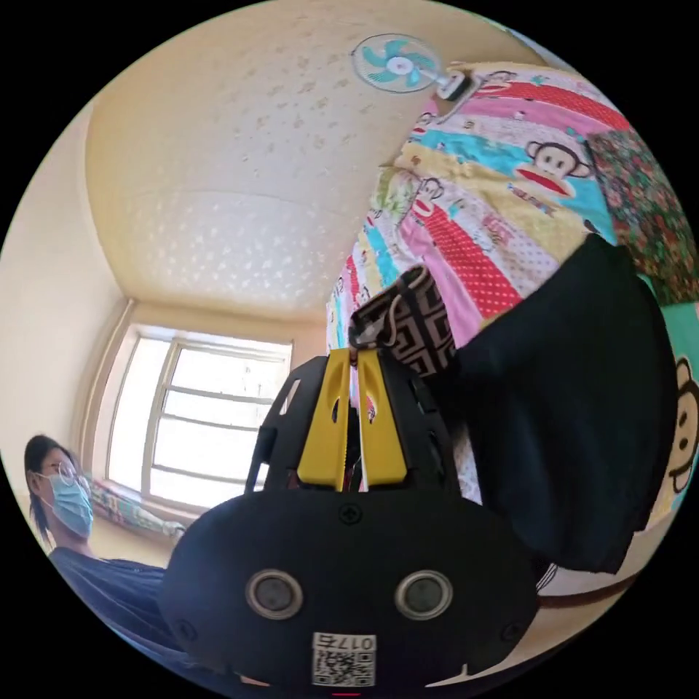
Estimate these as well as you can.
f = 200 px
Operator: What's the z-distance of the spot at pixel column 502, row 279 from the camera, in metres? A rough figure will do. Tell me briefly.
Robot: I'd say 0.4 metres.
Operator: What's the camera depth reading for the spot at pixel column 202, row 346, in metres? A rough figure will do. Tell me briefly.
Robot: I'd estimate 2.1 metres.
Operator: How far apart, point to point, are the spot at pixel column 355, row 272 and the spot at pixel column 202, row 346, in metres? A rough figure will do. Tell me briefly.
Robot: Somewhere around 2.0 metres.
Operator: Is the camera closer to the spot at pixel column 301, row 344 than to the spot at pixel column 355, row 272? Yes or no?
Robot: No.
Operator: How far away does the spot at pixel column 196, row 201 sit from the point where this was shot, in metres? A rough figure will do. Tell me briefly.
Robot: 1.0 metres or so.
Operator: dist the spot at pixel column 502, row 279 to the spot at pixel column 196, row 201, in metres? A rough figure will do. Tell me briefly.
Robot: It's about 1.8 metres.
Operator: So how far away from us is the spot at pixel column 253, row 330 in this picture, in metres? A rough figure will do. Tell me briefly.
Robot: 2.2 metres, roughly.
